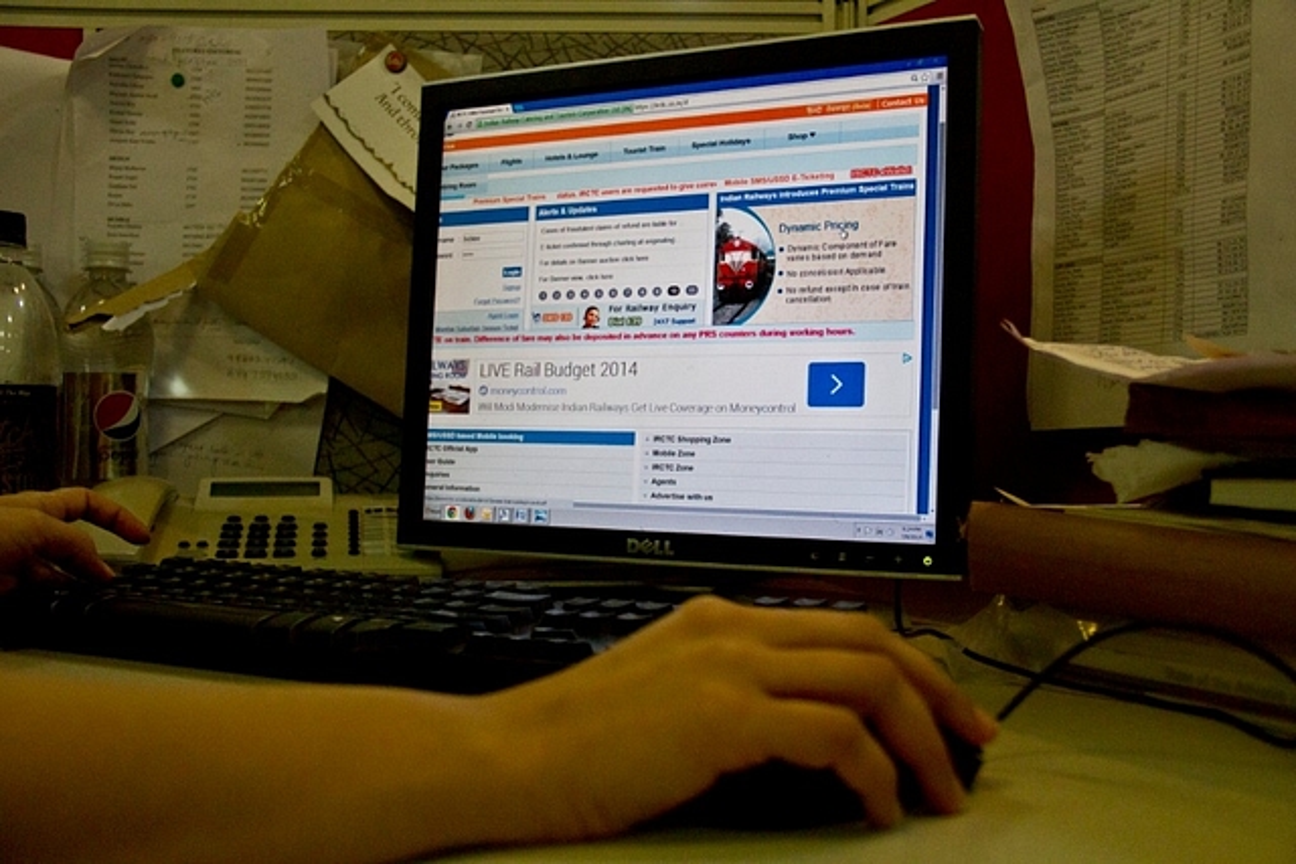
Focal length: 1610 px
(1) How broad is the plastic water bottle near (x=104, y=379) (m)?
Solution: 0.063 meters.
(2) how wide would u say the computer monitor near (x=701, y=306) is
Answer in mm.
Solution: 382 millimeters.
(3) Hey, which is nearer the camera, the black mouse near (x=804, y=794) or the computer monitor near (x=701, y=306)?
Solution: The black mouse.
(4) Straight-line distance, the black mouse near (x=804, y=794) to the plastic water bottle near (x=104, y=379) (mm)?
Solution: 774 millimeters.
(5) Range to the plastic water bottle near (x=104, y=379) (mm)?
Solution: 1204 millimeters.
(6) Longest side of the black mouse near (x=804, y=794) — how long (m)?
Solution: 0.122 meters.
